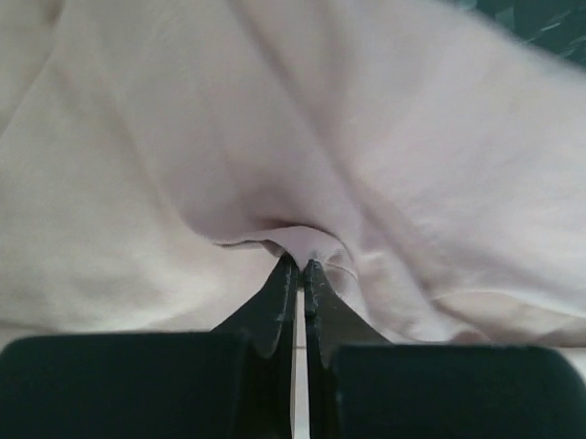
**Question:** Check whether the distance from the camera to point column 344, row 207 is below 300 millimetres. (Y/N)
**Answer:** Y

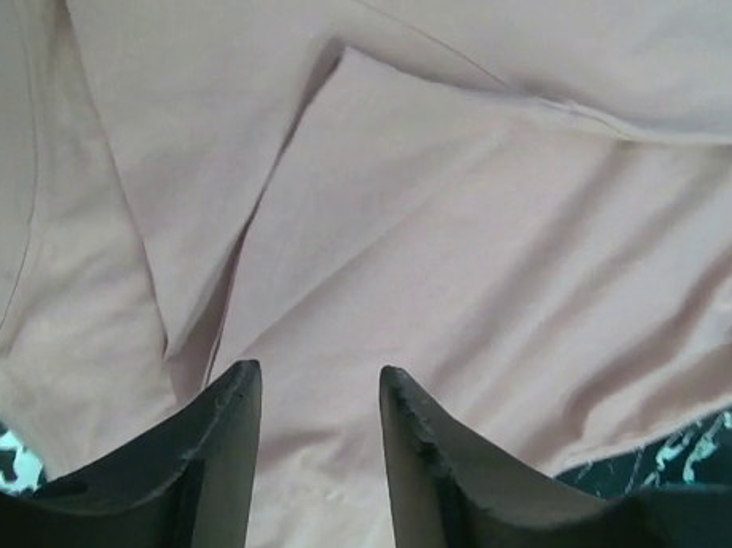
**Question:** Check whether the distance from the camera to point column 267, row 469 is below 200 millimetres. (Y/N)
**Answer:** N

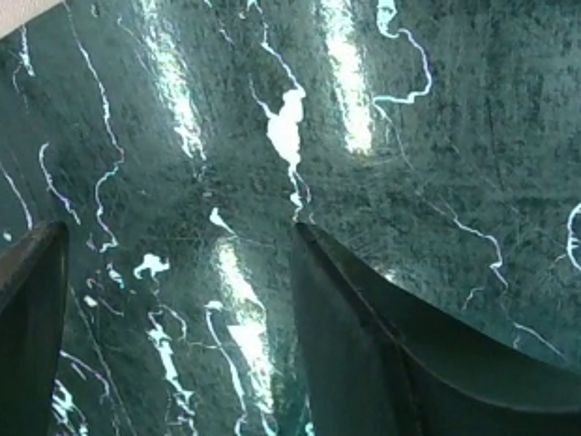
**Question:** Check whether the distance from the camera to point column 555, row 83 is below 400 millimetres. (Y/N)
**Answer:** Y

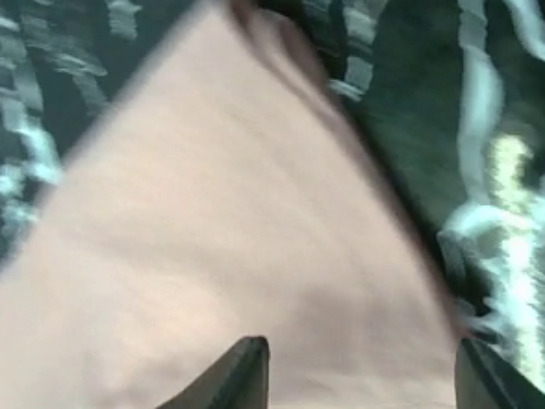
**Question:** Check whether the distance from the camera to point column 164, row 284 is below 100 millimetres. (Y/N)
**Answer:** N

